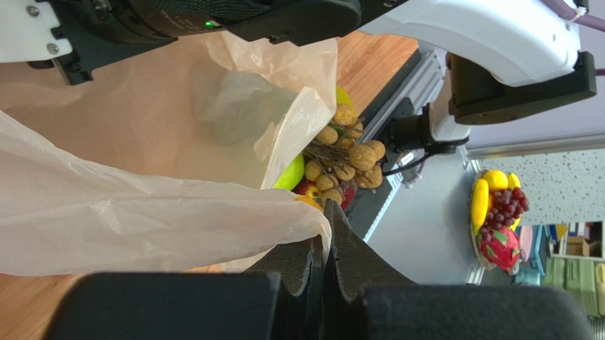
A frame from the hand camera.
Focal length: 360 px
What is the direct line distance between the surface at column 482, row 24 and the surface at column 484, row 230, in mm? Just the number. 787
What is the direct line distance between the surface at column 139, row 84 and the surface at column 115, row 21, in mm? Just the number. 159
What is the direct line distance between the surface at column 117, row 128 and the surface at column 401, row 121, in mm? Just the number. 469
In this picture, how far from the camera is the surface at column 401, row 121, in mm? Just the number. 648
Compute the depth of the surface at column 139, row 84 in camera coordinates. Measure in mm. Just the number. 353
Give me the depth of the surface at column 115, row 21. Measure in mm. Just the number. 202
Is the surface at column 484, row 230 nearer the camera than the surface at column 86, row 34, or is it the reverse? surface at column 86, row 34
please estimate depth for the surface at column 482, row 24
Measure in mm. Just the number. 195
